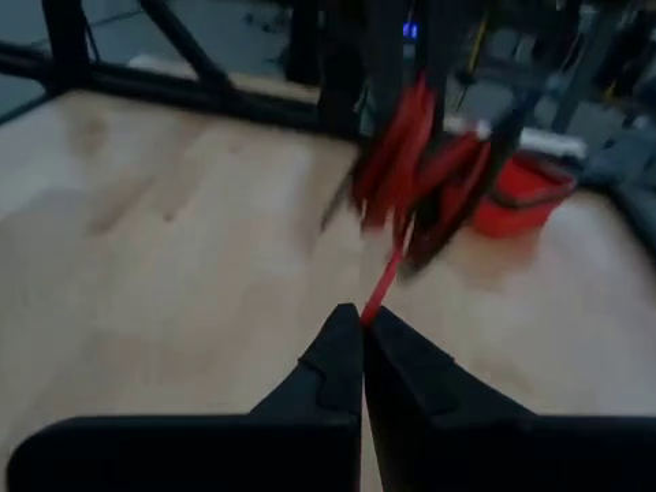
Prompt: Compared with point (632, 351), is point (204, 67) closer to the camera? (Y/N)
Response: N

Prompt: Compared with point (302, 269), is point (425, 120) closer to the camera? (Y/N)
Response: Y

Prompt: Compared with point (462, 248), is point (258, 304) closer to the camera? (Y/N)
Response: Y

